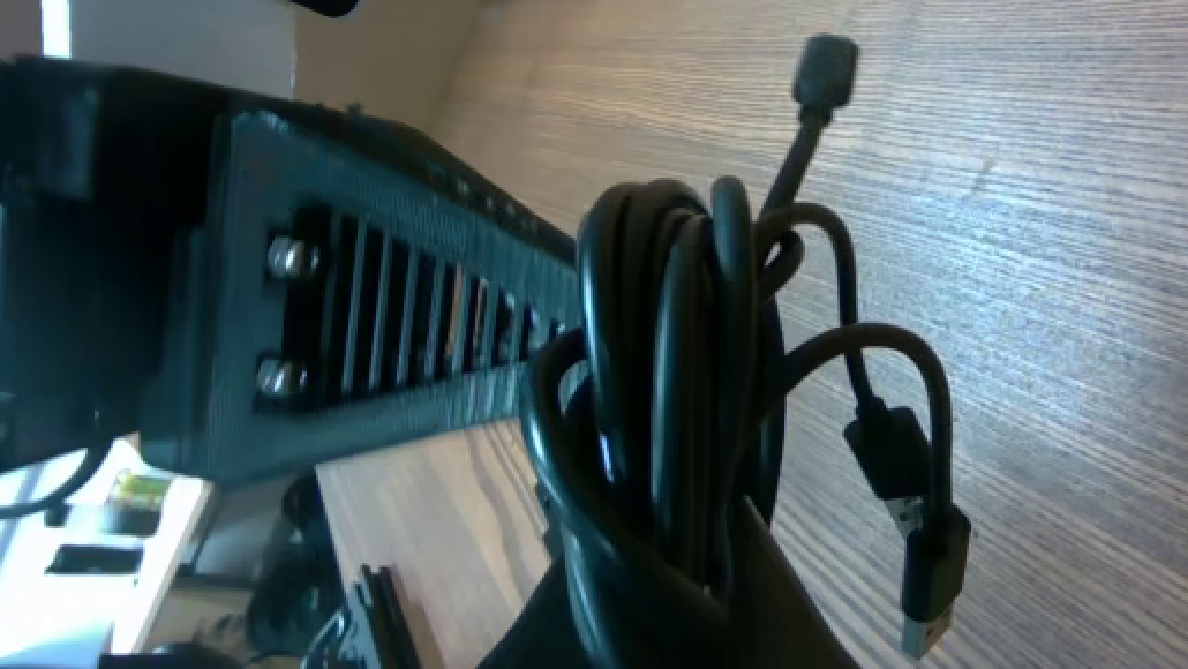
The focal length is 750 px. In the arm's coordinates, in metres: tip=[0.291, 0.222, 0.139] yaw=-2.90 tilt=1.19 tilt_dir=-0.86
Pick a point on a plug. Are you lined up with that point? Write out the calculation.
Plug: at (940, 543)
Going straight down, the gripper lands at: (1137, 613)
Gap right in the image ~ -0.004 m
Gap up in the image ~ 0.006 m
Image right, in the arm's axes = (cos(yaw), sin(yaw)) = (cos(-2.90), sin(-2.90)) = (-0.971, -0.239)
Image up, in the arm's axes = (-sin(yaw), cos(yaw)) = (0.239, -0.971)
Move = gap right * image right + gap up * image up = -0.004 * (-0.971, -0.239) + 0.006 * (0.239, -0.971) = (0.005, -0.005) m
Target = tip + move = (0.291, 0.222) + (0.005, -0.005) = (0.296, 0.217) m
Length of the move = sqrt(0.005**2 + (-0.005)**2) = 0.007 m
Lined up (within 0.02 m)? 0.007 < 0.02, so yes
